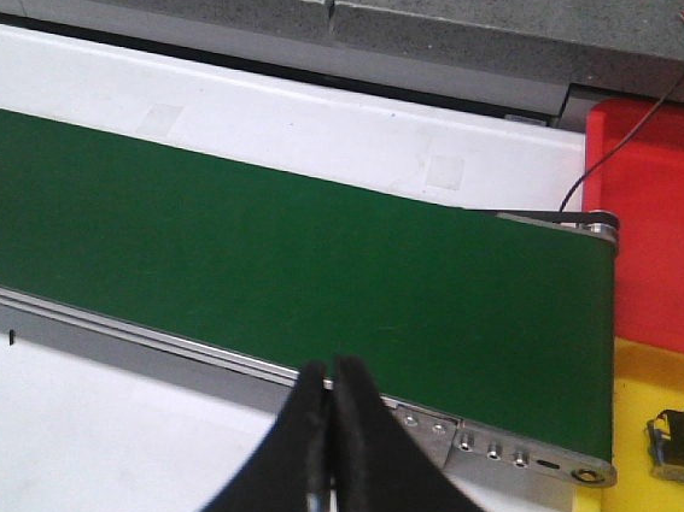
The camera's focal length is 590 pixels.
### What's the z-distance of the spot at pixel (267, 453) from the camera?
82 mm

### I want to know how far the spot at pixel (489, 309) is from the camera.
360 mm

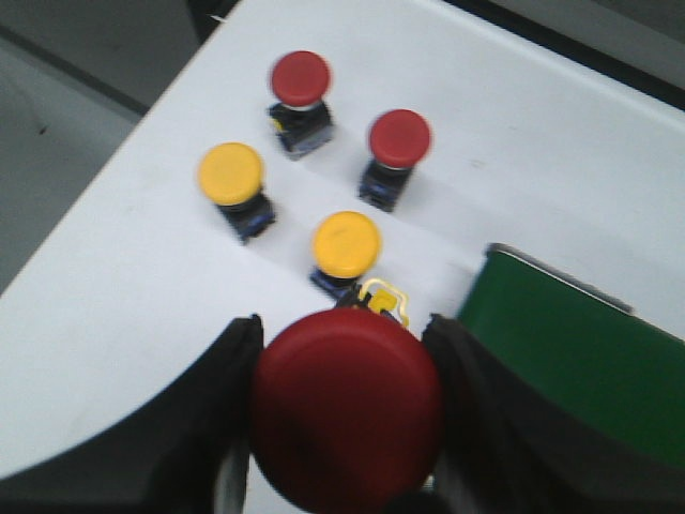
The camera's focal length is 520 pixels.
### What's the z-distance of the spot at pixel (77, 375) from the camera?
333 mm

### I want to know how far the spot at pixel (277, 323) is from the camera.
345 mm

